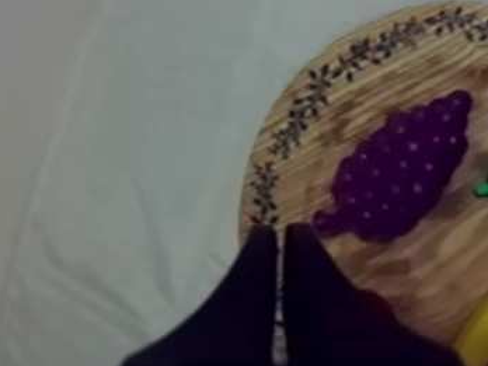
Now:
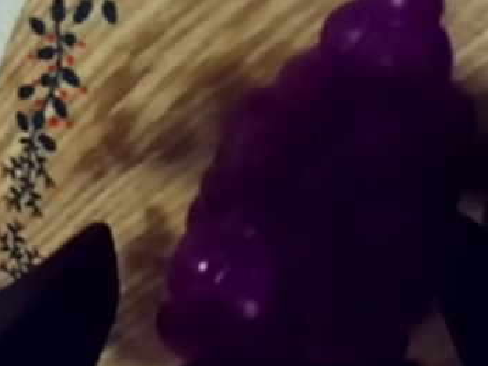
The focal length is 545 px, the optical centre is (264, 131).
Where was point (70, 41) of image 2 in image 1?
[328, 85]
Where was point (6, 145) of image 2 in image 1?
[278, 123]
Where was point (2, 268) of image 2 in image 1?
[251, 184]
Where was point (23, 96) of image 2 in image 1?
[295, 103]
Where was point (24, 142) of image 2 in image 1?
[290, 123]
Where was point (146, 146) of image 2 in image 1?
[350, 135]
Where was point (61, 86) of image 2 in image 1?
[317, 102]
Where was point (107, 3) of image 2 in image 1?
[349, 73]
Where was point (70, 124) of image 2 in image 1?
[317, 119]
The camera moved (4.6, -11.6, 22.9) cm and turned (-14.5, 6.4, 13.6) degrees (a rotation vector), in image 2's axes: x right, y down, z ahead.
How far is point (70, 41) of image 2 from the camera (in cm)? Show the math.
In image 1: (328, 85)
Lens distortion: too large to triangulate
Depth by eye ≈ 17.3 cm
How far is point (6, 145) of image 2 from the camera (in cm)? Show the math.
In image 1: (278, 123)
Lens distortion: too large to triangulate
Depth by eye ≈ 18.8 cm
